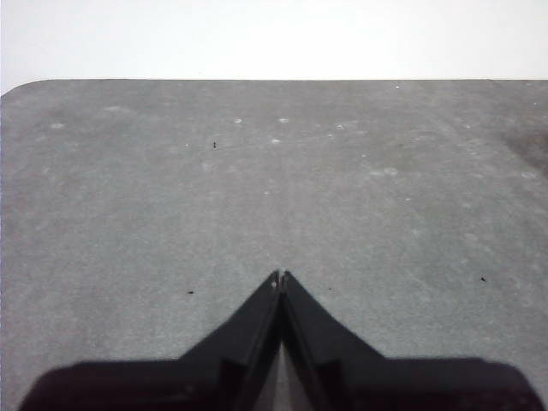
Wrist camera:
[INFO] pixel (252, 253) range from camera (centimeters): 31
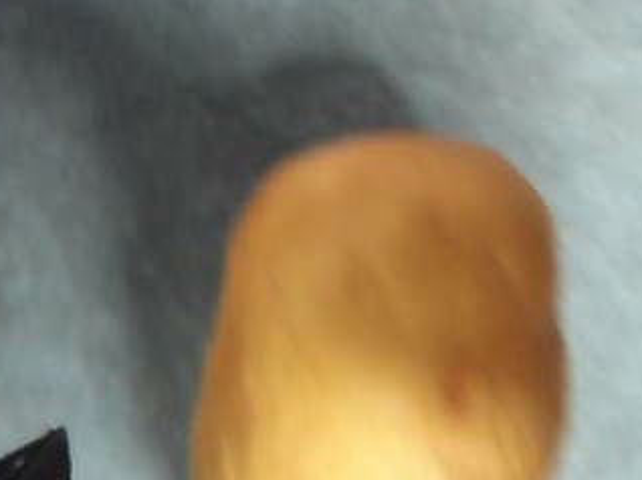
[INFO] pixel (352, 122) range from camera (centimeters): 17
